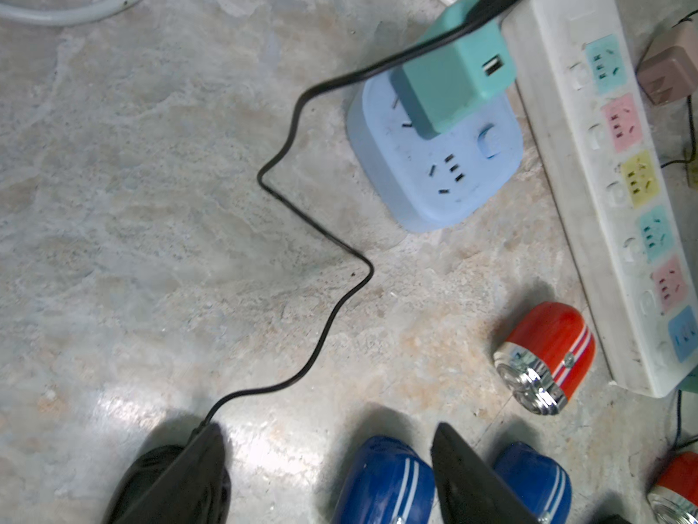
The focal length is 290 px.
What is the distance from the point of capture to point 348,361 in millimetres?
189

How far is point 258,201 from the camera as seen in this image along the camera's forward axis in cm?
17.1

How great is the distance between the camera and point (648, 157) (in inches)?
9.73

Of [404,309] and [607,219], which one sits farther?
[607,219]

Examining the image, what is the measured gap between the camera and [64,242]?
0.139 m

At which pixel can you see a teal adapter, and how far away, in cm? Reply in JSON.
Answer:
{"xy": [454, 78], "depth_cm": 13.5}

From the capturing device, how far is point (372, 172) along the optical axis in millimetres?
183

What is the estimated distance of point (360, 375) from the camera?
0.192 m

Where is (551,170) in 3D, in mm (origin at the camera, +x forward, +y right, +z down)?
(244, 157, -67)

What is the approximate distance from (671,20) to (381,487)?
46.9 centimetres

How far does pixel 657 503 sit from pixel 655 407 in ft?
0.247

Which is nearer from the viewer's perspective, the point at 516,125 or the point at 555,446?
the point at 516,125

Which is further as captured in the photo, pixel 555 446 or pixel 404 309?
pixel 555 446

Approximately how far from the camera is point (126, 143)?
0.149 metres

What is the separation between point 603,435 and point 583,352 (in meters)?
0.115

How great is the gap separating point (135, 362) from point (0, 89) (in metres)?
0.144

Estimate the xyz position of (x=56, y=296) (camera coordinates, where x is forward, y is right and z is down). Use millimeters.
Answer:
(137, -149, 16)

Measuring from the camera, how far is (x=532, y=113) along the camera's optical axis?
238 mm
